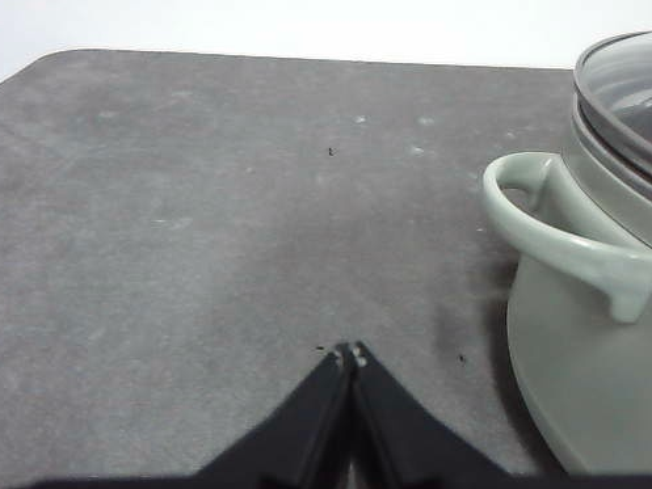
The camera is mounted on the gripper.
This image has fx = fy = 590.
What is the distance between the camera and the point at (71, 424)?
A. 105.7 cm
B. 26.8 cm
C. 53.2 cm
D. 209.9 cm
B. 26.8 cm
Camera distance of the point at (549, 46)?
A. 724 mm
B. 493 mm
A. 724 mm
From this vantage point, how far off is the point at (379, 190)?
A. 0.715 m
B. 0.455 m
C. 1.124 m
B. 0.455 m
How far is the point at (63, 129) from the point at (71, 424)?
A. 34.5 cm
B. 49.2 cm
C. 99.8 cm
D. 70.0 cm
A. 34.5 cm
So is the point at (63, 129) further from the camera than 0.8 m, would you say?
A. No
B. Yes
A. No
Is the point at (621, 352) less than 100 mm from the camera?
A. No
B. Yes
A. No
